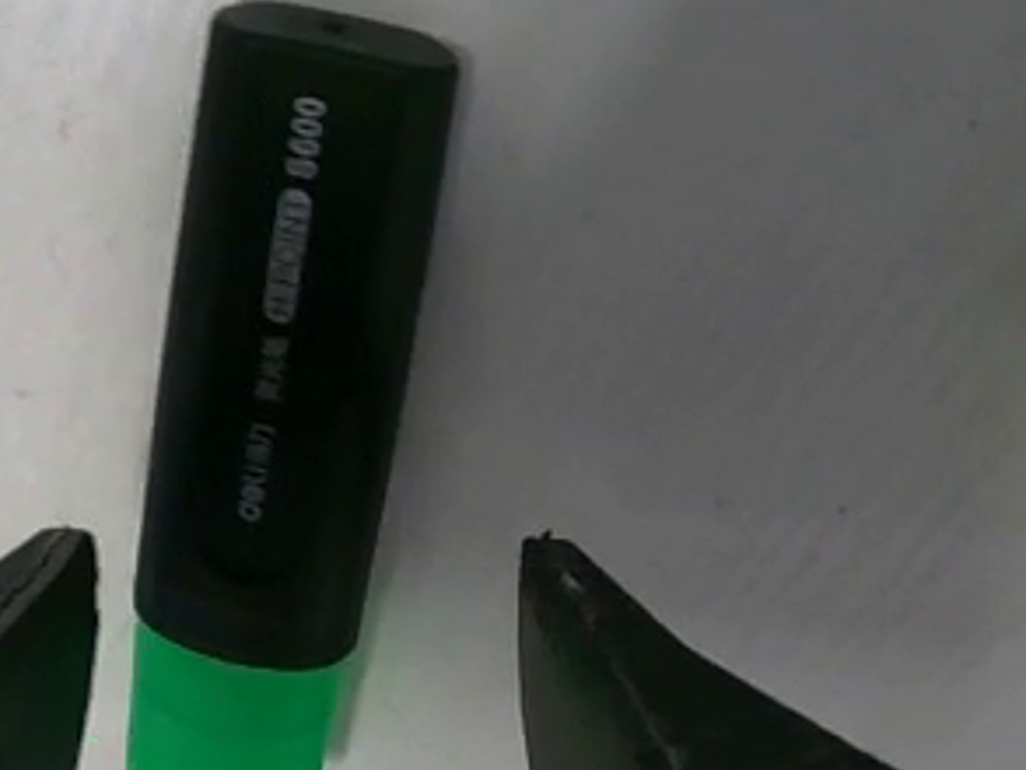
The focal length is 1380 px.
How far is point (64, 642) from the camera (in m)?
0.136
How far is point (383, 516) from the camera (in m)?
0.167
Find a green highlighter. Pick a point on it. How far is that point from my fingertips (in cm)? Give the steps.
Where the fingertips would meet: at (302, 567), depth: about 14.9 cm
Green highlighter: at (285, 365), depth: about 14.0 cm
Ahead = object depth - fingertip depth = 14.0 - 14.9 = -0.9 cm
Right of the fingertips: about -0.1 cm
Down from the fingertips: about -2.1 cm
Straight-line distance = sqrt(ahead^2 + right^2 + down^2) = sqrt((-0.9)^2 + (-0.1)^2 + (-2.1)^2) = 2.3 cm
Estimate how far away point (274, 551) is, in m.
0.151
